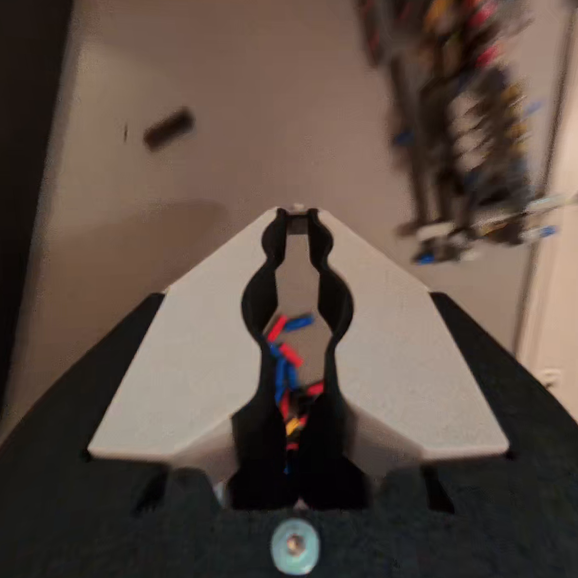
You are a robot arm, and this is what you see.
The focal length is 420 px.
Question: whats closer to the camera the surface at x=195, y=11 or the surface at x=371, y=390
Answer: the surface at x=371, y=390

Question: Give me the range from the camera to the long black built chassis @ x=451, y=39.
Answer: 182 mm

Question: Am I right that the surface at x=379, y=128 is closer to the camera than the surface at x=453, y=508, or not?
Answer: no

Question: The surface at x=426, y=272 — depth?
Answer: 225 mm

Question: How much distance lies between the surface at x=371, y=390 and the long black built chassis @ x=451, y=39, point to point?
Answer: 182 mm

